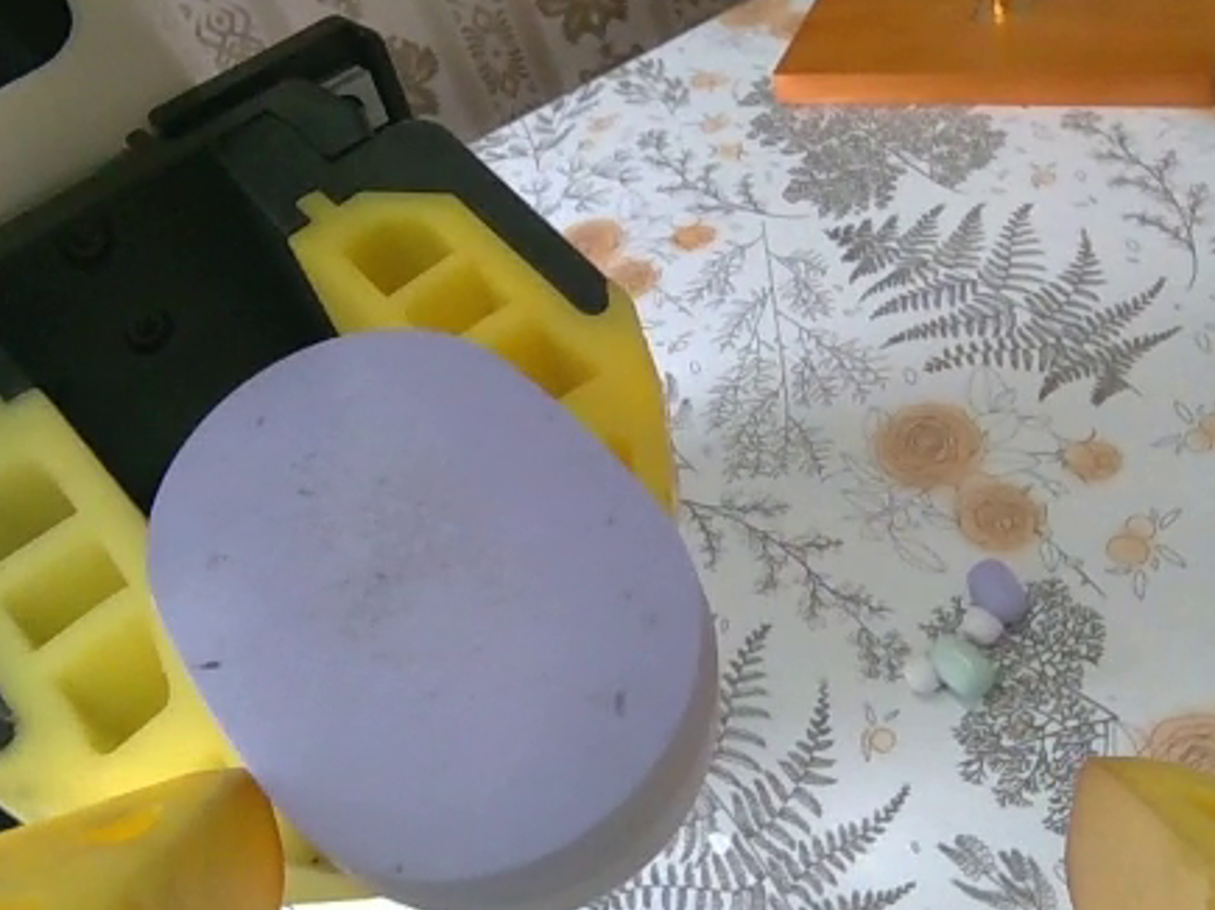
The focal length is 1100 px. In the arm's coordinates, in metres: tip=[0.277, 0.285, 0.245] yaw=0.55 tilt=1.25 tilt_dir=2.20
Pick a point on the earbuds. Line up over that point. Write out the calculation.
Earbuds: at (978, 629)
Where the gripper would land: (675, 819)
Error right in the image ≈ 0.047 m
Error up in the image ≈ 0.152 m
Image right, in the arm's axes = (cos(yaw), sin(yaw)) = (cos(0.55), sin(0.55)) = (0.853, 0.523)
Image up, in the arm's axes = (-sin(yaw), cos(yaw)) = (-0.523, 0.853)
Move = error right × image right + error up × image up = 0.047 × (0.853, 0.523) + 0.152 × (-0.523, 0.853) = (-0.039, 0.154) m
New position = tip + move = (0.277, 0.285) + (-0.039, 0.154) = (0.238, 0.439) m
Length of the move = √((-0.039)² + 0.154²) = 0.159 m
Already lined up (within 0.02 m)? 0.159 ≥ 0.02, so no
